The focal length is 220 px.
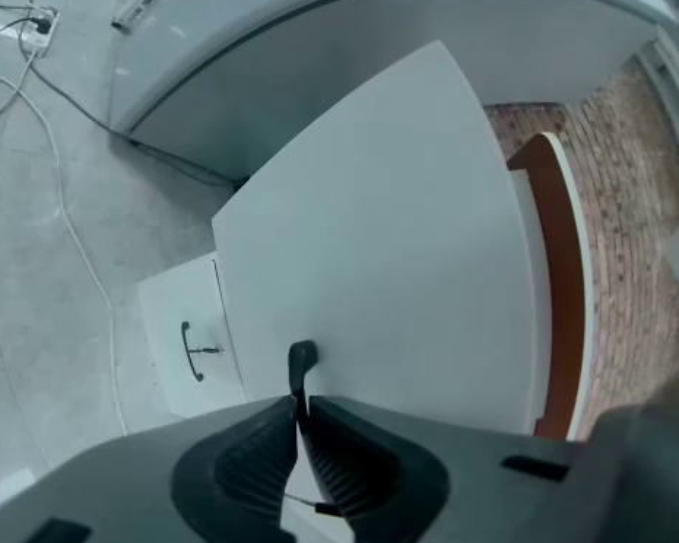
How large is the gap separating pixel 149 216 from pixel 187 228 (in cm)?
12.8

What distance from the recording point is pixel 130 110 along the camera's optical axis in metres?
0.285

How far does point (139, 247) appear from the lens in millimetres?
391

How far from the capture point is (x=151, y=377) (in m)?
0.348

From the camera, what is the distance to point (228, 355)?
1.024 ft

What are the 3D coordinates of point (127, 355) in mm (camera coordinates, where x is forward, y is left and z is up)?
(311, 441, -177)

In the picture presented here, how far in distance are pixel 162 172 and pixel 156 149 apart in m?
0.071

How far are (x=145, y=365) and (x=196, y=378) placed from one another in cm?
17.7

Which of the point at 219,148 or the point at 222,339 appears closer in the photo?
the point at 222,339

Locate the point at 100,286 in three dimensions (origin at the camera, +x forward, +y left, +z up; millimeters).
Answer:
(284, 478, -24)

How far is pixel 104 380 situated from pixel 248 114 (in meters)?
0.707

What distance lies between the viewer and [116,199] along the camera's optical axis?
340 millimetres

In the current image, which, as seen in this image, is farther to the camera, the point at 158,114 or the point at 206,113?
the point at 206,113

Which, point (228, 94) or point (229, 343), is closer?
point (229, 343)

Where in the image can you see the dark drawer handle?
(301,364)

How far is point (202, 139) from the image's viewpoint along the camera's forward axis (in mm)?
495

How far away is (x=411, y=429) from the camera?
68 mm

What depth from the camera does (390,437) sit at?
0.064 metres
